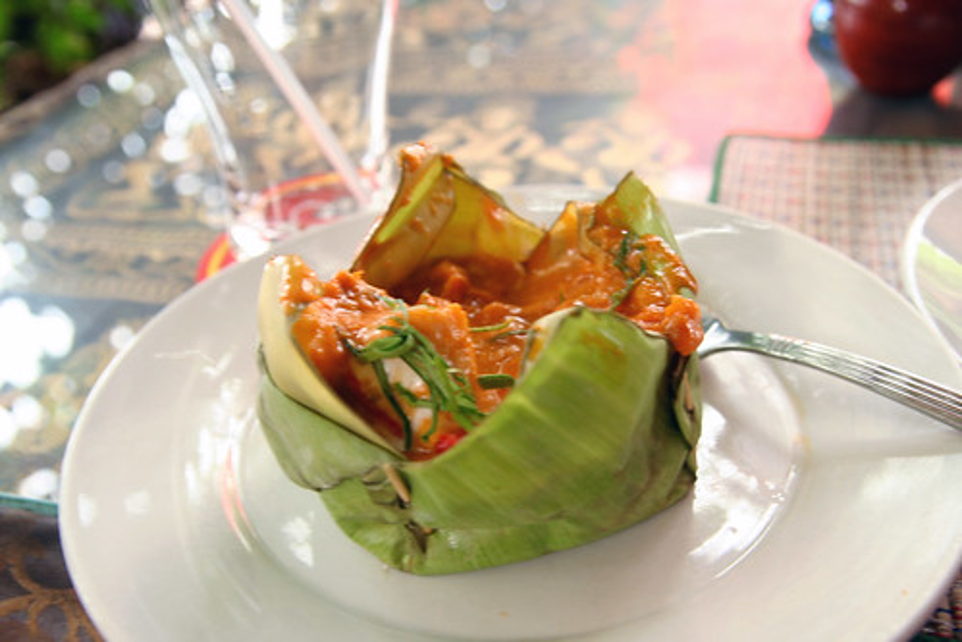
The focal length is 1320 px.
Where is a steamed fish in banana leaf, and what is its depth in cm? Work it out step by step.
Location: (486, 373)
Opposite edges: (259, 407), (694, 346)
Span in pixels = √((694 - 259)² + (407 - 346)²) = 439 px
Real span ≈ 11.8 cm
Distance = focal length × real span / span in pixels = 1320 × 11.8 / 439 = 35.5 cm
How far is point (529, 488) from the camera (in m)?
0.337
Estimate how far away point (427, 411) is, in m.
0.351
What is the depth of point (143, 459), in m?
0.397
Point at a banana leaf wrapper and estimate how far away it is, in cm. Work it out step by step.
Location: (533, 442)
Opposite edges: (286, 473), (694, 365)
Span in pixels = √((694 - 286)² + (473 - 365)²) = 422 px
Real span ≈ 11.1 cm
Distance = focal length × real span / span in pixels = 1320 × 11.1 / 422 = 34.7 cm
